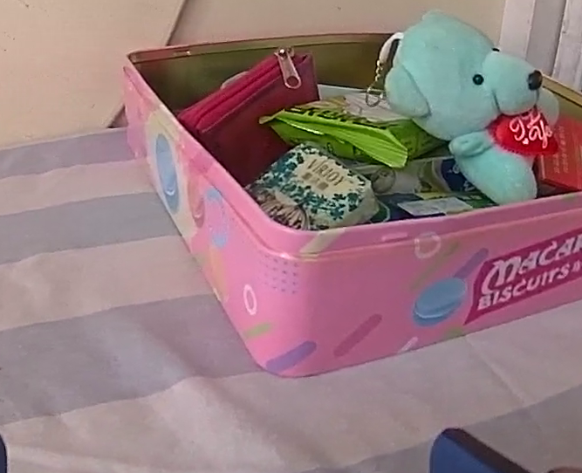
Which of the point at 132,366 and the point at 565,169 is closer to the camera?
the point at 132,366

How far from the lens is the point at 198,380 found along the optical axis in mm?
262

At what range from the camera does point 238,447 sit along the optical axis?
0.234 metres

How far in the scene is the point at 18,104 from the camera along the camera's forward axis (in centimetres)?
46.7

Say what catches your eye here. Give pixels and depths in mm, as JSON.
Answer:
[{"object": "speckled teal packet", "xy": [311, 183], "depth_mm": 317}, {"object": "green snack packet", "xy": [345, 131], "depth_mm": 345}, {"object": "teal teddy bear", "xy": [472, 105], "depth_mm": 328}, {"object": "pink macaron biscuit tin", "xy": [537, 292], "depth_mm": 310}, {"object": "magenta zip pouch", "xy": [249, 113], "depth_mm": 359}]

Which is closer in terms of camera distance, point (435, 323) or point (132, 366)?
point (132, 366)

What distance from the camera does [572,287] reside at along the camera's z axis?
0.323 meters

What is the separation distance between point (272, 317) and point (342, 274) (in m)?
0.034

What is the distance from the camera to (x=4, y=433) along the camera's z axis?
0.741 ft

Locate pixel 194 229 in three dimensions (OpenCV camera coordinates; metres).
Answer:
(-0.049, -0.004, 0.329)

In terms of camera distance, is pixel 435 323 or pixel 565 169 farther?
pixel 565 169

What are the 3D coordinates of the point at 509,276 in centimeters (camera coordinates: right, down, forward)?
(10.2, 1.7, 29.3)

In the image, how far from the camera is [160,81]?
476 millimetres

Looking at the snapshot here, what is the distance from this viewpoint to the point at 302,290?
24.6cm

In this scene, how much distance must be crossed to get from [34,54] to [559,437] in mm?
430

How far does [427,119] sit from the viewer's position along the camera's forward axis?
33.6 cm

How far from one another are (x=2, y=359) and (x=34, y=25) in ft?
0.938

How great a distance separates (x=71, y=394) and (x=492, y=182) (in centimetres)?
24.0
